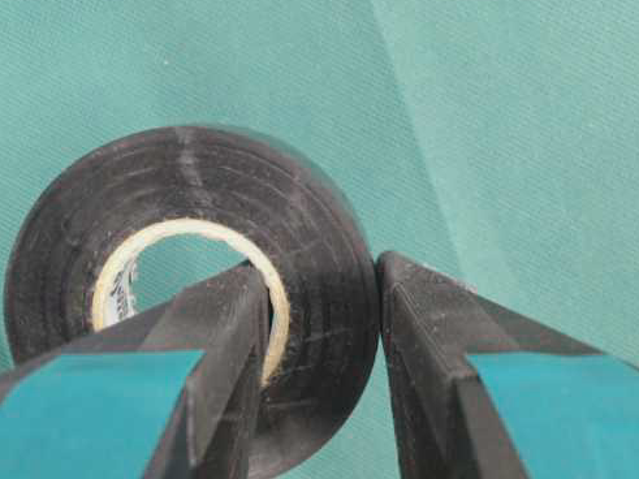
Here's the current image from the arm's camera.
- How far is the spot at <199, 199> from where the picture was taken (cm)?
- 13.9 centimeters
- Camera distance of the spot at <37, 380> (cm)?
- 8.7 centimeters
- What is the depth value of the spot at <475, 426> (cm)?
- 8.4 centimeters
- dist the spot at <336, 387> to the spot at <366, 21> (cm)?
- 12.4 centimeters
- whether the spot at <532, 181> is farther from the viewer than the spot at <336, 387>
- yes
